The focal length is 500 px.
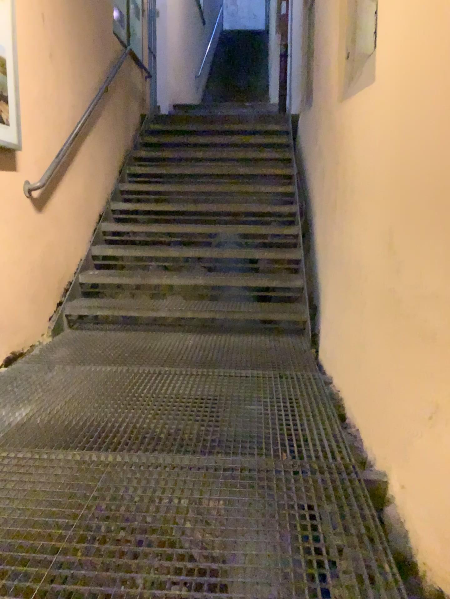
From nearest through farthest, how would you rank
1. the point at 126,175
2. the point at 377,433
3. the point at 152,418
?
the point at 377,433
the point at 152,418
the point at 126,175

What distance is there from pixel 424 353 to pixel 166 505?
833 millimetres

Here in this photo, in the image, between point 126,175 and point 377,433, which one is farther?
point 126,175

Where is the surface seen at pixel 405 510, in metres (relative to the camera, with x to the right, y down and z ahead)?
(0.50, 0.60, 1.38)

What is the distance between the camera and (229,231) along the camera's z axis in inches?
155

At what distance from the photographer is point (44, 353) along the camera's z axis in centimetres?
277

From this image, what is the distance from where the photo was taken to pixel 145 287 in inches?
140

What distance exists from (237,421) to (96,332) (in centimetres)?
144

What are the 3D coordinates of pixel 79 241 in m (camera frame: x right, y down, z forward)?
(-1.07, -0.39, 3.71)

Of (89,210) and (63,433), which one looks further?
(89,210)

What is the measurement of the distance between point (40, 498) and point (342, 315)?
1679 millimetres

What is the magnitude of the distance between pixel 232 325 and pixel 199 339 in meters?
0.34

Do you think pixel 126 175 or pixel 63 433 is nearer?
pixel 63 433

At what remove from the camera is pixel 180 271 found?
3.66 meters

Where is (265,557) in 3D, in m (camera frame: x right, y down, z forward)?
(0.10, 0.63, 1.18)

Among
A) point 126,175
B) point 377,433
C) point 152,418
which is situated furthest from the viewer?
point 126,175

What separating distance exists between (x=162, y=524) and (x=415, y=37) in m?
1.53

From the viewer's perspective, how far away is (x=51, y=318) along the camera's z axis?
3.26 meters

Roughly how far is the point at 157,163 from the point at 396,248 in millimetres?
3661

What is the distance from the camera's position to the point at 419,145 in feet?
4.67

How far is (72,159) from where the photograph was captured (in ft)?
11.6

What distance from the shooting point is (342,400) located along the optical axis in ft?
7.47

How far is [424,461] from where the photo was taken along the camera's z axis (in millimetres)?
1314
